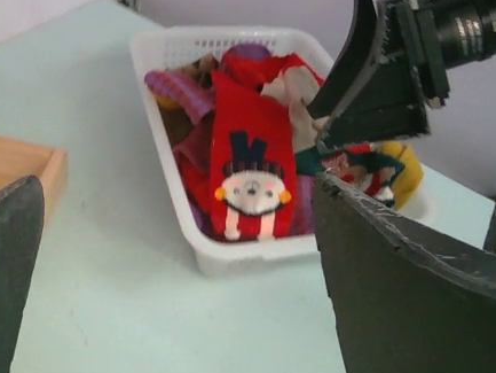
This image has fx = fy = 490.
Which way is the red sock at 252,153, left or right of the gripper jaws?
Right
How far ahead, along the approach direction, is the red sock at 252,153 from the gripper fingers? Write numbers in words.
Twenty centimetres
